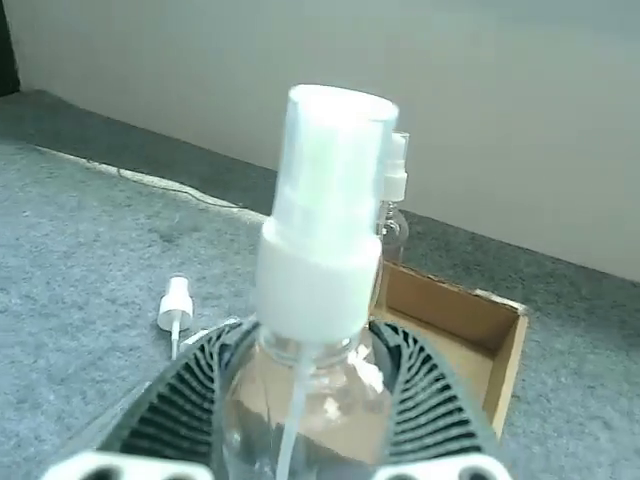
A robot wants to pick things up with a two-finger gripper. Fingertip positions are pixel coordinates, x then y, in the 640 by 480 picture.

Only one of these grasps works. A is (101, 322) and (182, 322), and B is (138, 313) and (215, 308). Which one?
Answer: B

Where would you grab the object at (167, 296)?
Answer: [[146, 312], [209, 309]]

